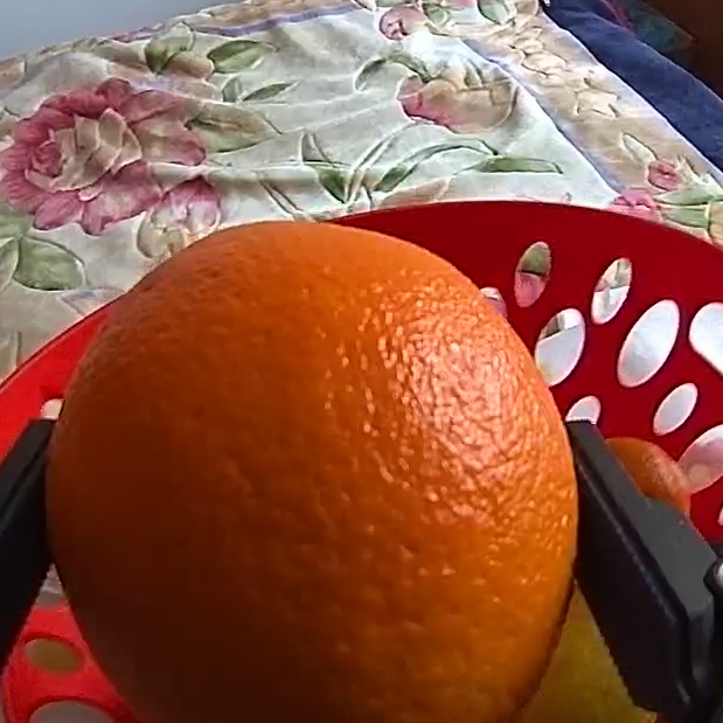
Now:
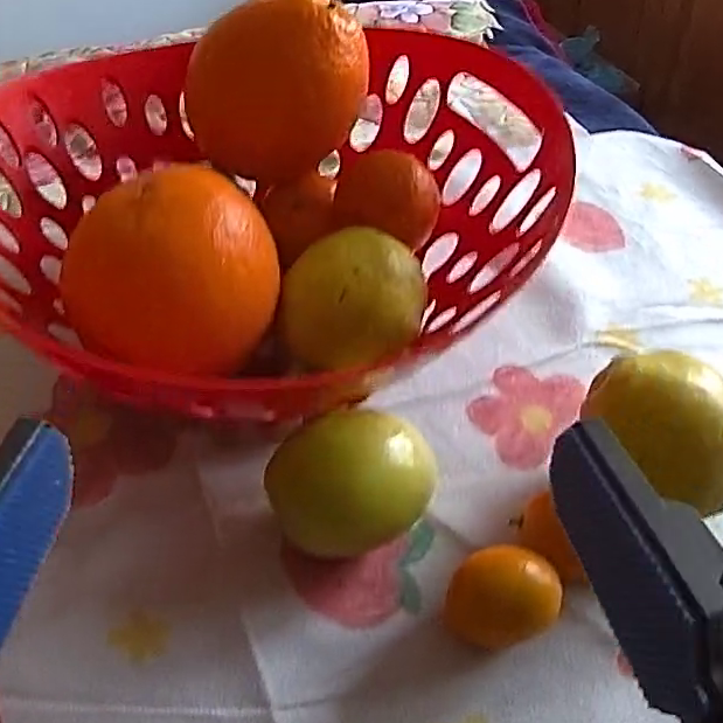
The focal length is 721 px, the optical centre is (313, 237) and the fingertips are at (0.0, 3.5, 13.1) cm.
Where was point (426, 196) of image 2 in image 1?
[676, 494]
